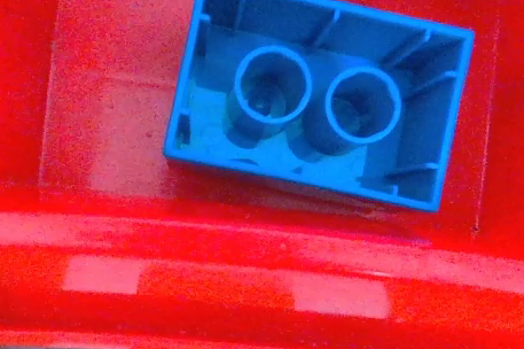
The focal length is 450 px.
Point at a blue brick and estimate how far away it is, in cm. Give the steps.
Location: (309, 92)
Edges: (183, 64), (453, 126)
Size in pixels = sqrt((453 - 183)^2 + (126 - 64)^2) = 277 px
Real size: about 4.8 cm
Distance = focal length * real size / size in pixels = 450 * 4.8 / 277 = 7.8 cm
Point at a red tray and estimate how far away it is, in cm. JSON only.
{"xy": [15, 210], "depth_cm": 5.4}
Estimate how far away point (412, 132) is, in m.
0.09
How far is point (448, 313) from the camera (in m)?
0.06
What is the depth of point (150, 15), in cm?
9.6
